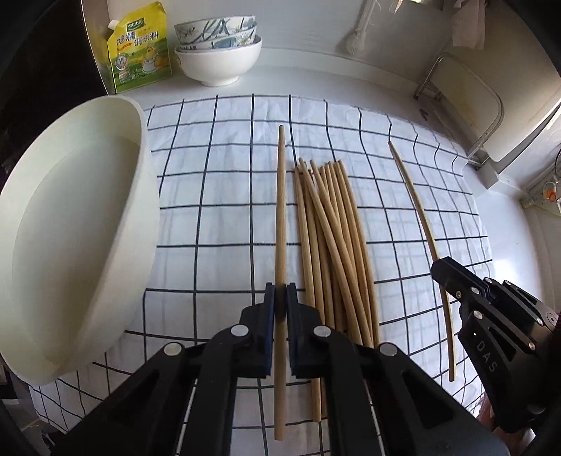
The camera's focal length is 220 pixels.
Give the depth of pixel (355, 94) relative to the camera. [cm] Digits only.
30.8
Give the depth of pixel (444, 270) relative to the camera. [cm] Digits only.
12.7
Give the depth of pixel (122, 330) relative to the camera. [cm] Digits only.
11.6
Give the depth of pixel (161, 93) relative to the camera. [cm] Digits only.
26.0
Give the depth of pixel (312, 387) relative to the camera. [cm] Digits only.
13.6
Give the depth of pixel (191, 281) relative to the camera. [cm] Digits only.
15.9
